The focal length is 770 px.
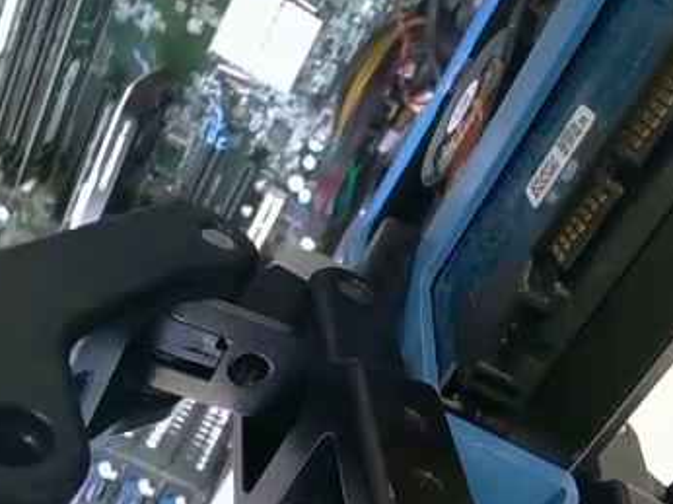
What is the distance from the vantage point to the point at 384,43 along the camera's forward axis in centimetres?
34.6

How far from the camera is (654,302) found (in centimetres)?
9.8

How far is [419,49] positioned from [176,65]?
14.1 cm

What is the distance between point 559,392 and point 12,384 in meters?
0.068

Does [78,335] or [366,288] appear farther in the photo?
[366,288]

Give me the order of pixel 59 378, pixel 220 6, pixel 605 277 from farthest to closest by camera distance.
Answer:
pixel 220 6, pixel 605 277, pixel 59 378

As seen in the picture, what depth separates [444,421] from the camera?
0.090m

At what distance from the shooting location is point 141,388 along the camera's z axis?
0.105 metres

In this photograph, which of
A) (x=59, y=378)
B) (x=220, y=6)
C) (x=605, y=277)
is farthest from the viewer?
(x=220, y=6)

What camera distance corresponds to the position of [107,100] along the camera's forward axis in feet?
1.406

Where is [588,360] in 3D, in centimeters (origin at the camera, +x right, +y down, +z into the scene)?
(3.5, 1.5, 10.2)

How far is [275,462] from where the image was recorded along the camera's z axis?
10.0 cm

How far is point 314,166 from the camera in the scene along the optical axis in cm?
42.8

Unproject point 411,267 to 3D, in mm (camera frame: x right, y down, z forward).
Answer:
(14, 3, 141)

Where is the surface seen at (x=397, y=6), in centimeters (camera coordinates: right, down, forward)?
(3.1, -12.1, 39.2)

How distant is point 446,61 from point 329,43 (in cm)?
8.3

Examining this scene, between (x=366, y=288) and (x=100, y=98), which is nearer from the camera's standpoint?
(x=366, y=288)

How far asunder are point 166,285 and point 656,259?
63 mm

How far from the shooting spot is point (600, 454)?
0.106 meters

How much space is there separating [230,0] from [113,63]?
0.231 ft

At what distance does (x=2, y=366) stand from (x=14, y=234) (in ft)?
1.389

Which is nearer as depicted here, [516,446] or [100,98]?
[516,446]

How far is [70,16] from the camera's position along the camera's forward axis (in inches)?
16.33
